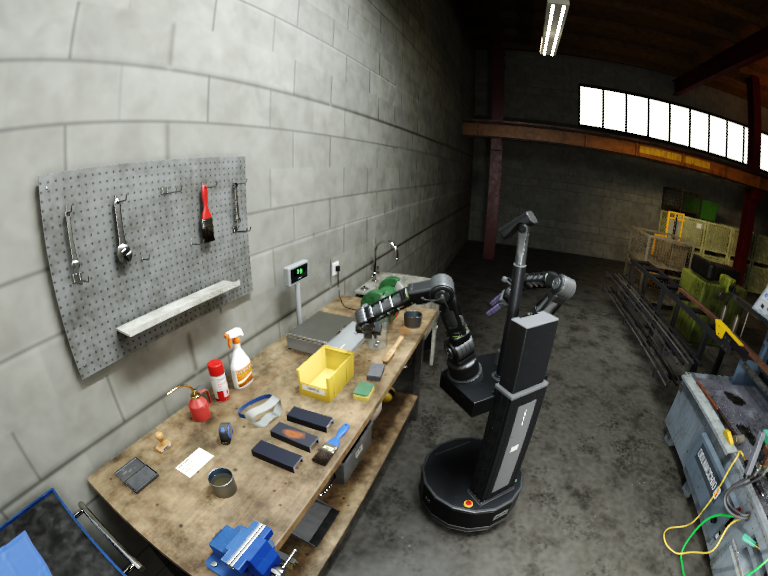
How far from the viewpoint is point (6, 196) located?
1.701 feet

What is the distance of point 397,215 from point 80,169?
9.753ft

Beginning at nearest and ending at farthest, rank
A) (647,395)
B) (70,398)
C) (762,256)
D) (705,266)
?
1. (70,398)
2. (647,395)
3. (705,266)
4. (762,256)

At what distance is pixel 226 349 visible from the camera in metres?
1.486

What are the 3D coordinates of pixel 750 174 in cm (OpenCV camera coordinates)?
(782.4, -242.3, 435.8)

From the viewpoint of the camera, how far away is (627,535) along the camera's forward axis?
137.2 centimetres

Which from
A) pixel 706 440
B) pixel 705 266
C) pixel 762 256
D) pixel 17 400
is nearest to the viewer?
pixel 17 400

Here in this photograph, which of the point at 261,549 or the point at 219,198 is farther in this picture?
the point at 219,198

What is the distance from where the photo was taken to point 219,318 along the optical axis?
56.10 inches

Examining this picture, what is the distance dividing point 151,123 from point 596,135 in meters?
7.178

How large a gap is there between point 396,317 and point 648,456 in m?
2.218

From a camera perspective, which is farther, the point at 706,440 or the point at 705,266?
the point at 705,266

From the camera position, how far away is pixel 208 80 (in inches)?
43.54

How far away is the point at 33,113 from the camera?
53.0cm

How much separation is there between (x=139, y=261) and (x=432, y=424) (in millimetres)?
2233

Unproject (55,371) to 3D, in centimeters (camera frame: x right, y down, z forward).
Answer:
(-98.1, 24.9, 71.5)

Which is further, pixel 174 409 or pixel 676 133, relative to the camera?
pixel 676 133

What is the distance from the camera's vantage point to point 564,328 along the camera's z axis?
4109 mm

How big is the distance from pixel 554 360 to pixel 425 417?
1.680m

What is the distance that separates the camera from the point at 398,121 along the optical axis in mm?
3132

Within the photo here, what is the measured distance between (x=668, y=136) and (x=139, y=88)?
10260 millimetres

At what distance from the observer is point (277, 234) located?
174.2cm

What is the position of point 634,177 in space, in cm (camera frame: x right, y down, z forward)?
(633.3, -279.4, 711.0)
